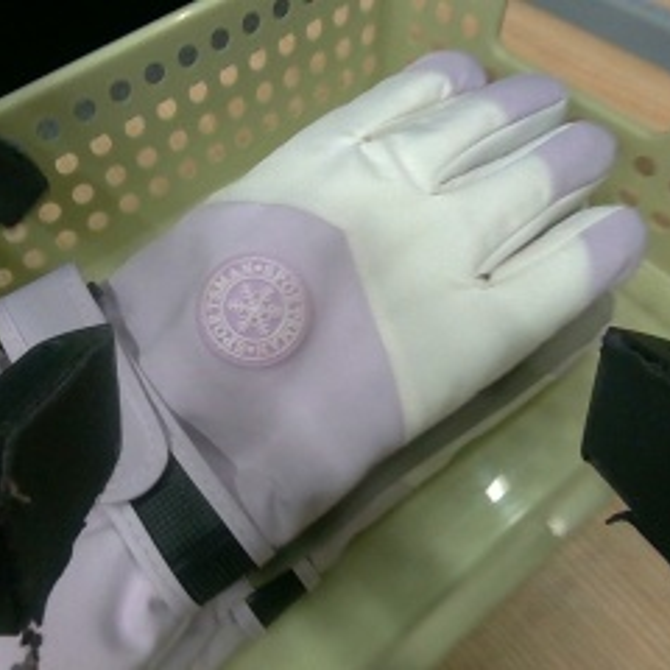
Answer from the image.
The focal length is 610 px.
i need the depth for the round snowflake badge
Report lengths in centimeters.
15.6

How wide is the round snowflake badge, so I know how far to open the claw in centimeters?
2.8

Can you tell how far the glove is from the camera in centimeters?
15.8

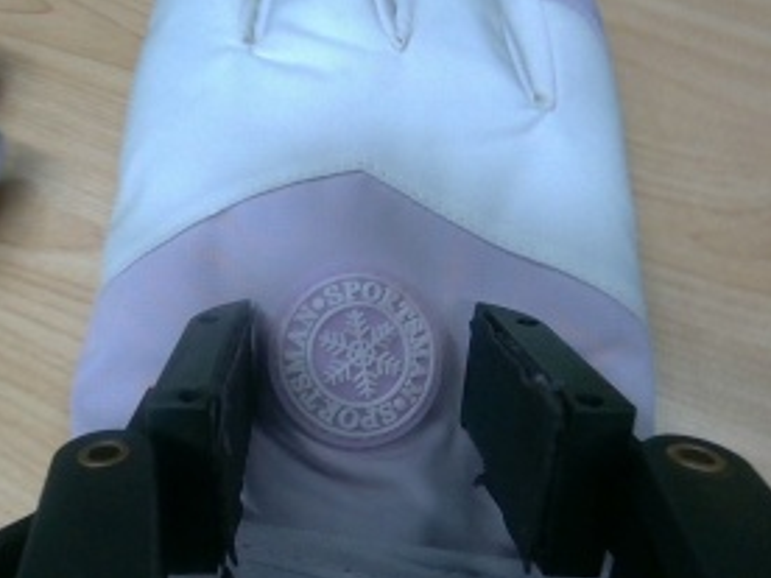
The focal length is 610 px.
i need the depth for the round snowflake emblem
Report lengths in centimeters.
9.4

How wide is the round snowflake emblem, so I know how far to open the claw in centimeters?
2.5

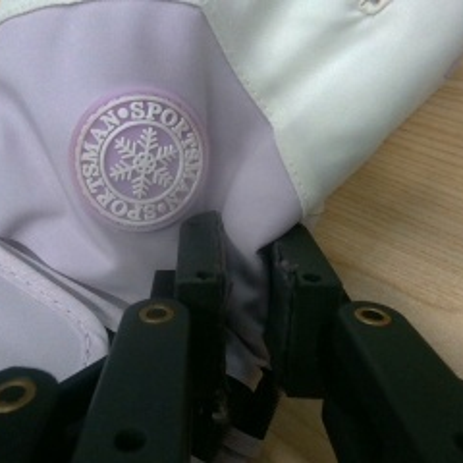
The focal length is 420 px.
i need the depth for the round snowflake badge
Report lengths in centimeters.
8.9

